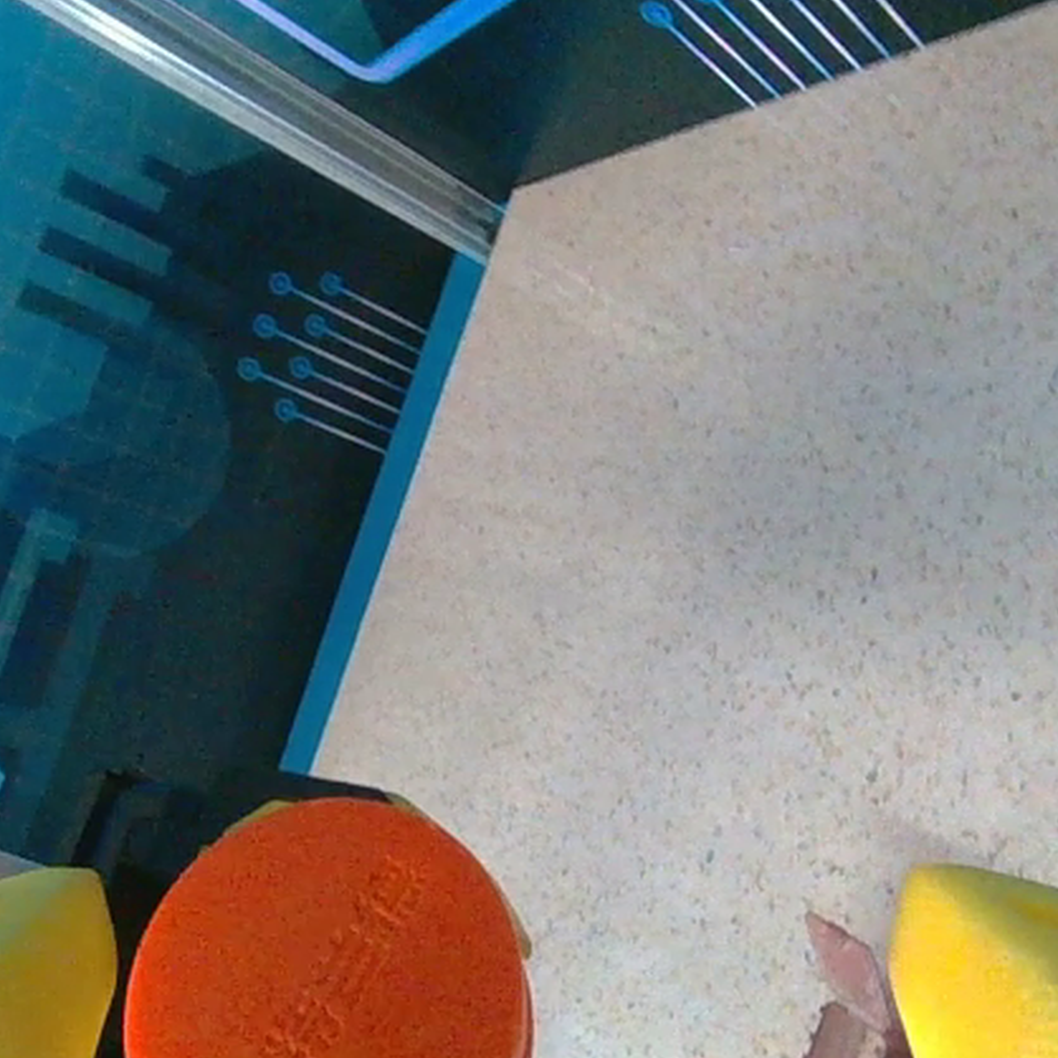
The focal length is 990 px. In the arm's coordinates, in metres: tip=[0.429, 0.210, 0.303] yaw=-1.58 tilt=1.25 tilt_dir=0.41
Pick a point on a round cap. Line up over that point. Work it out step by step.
Round cap: pixel (330, 983)
Going straight down, the gripper lands: right of the image
Gap right in the image ~ -0.039 m
Gap up in the image ~ 0.001 m
Image right, in the arm's axes = (cos(yaw), sin(yaw)) = (cos(-1.58), sin(-1.58)) = (-0.009, -1.000)
Image up, in the arm's axes = (-sin(yaw), cos(yaw)) = (1.000, -0.009)
Move = gap right * image right + gap up * image up = -0.039 * (-0.009, -1.000) + 0.001 * (1.000, -0.009) = (0.001, 0.039) m
Goal = tip + move = (0.429, 0.210) + (0.001, 0.039) = (0.430, 0.249) m
Distance to move = sqrt(0.001**2 + 0.039**2) = 0.039 m
Lined up before the move (within 0.02 m)? 0.039 >= 0.02, so no
